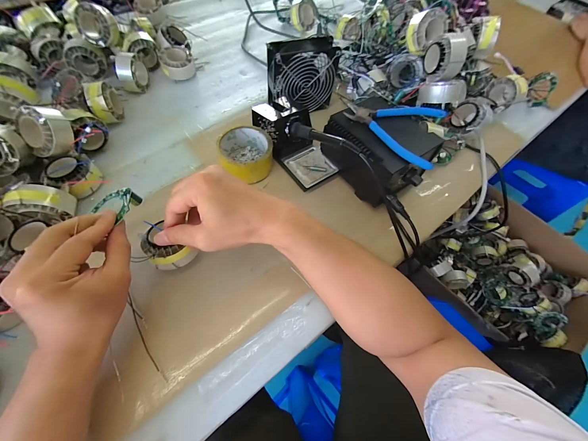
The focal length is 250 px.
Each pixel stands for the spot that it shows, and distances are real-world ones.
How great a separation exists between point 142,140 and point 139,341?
13.56 inches

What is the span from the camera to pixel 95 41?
479 mm

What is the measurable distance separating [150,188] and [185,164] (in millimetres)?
70

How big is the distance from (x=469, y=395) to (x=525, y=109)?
61.7 centimetres

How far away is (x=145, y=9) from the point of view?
1.955ft

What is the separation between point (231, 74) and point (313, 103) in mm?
222

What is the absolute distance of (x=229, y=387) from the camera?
0.914 feet

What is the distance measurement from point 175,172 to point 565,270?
1.188m

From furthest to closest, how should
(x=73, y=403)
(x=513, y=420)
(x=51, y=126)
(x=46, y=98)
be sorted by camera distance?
(x=46, y=98)
(x=51, y=126)
(x=73, y=403)
(x=513, y=420)

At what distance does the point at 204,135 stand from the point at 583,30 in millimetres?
1052

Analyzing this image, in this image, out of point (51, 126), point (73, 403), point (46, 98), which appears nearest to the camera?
point (73, 403)

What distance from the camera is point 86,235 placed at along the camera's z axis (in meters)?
0.229

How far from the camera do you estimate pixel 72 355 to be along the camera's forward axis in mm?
207

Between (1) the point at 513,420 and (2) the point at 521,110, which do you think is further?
(2) the point at 521,110

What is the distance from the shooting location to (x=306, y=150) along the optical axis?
1.420 feet

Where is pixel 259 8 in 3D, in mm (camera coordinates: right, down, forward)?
(-102, -631, 735)

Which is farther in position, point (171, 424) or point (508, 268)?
point (508, 268)

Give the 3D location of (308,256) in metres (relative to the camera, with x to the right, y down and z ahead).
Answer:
(0.015, 0.039, 0.263)

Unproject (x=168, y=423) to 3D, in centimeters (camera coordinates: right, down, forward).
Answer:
(-13.2, 21.5, 26.1)

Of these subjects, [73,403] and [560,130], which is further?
[560,130]

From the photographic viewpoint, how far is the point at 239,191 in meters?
0.252

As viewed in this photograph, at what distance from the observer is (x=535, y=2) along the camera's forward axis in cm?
88.5

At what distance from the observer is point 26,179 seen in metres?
0.348
